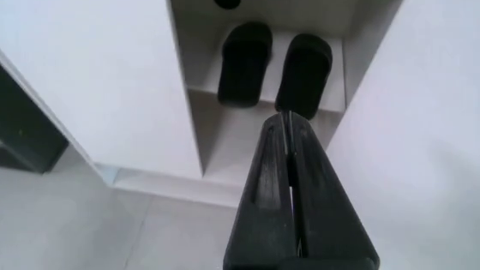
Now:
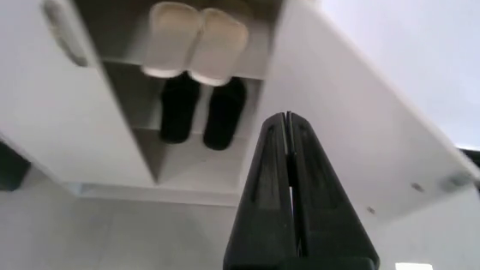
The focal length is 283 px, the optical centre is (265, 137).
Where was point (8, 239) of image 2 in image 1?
[30, 228]
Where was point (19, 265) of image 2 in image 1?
[36, 260]
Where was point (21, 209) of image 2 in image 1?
[49, 195]
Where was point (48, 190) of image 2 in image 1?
[81, 177]
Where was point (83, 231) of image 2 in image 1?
[112, 228]
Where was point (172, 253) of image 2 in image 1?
[215, 266]
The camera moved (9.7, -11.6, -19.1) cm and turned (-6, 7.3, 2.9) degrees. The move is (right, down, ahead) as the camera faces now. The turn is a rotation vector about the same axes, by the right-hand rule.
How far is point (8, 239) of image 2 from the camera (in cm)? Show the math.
In image 1: (30, 228)
Lens distortion: small
With the camera's turn undone = (30, 228) rotated by (6, -7.3, -2.9) degrees = (-24, 219)
Disparity in x = -24 − 8 = -32 px
Pixels from centre = -24 − 265 = -289 px
Depth = (focal length × move right − pixels from centre × move ahead) / disparity = (283 × 9.7 − (-289) × (-19.1)) / (-32) = (2745.1 − 5519.9) / (-32) = -2774.8 / (-32) = 86.7 cm
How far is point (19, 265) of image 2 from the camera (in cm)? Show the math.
In image 1: (36, 260)
Lens distortion: small
With the camera's turn undone = (36, 260) rotated by (6, -7.3, -2.9) degrees = (-12, 251)
Disparity in x = -12 − 19 = -31 px
Pixels from centre = -12 − 265 = -277 px
Depth = (focal length × move right − pixels from centre × move ahead) / disparity = (283 × 9.7 − (-277) × (-19.1)) / (-31) = (2745.1 − 5290.7) / (-31) = -2545.6 / (-31) = 82.1 cm
